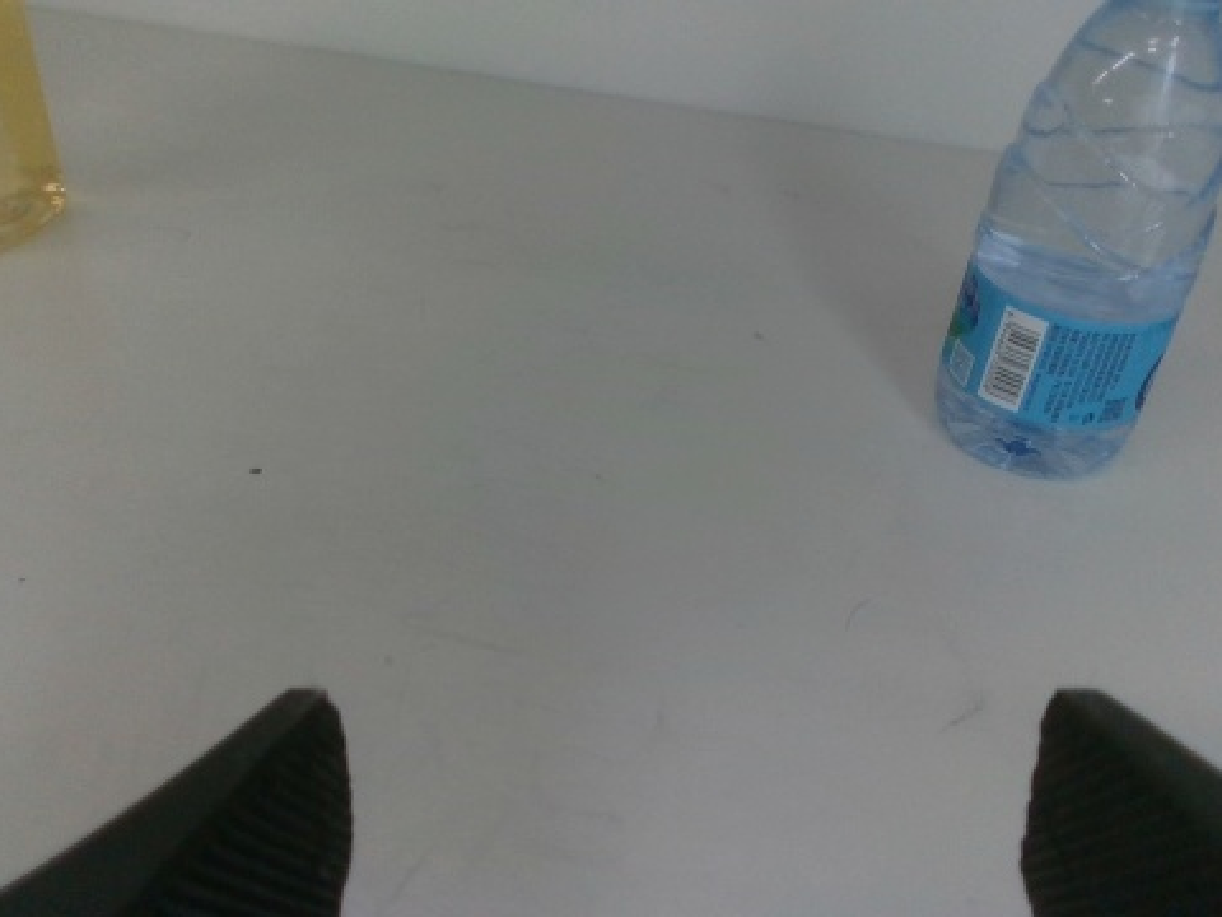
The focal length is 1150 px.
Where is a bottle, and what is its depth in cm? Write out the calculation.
Position in the image: (1098, 217)
Endpoints: (991, 193), (1201, 263)
Apparent span = sqrt((1201 - 991)**2 + (263 - 193)**2) = 221 px
Physical span ~ 6.2 cm
Distance = focal length * physical span / apparent span = 1150 * 6.2 / 221 = 32.3 cm
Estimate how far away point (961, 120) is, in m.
0.59
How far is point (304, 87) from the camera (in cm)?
57.4
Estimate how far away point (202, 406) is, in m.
0.37
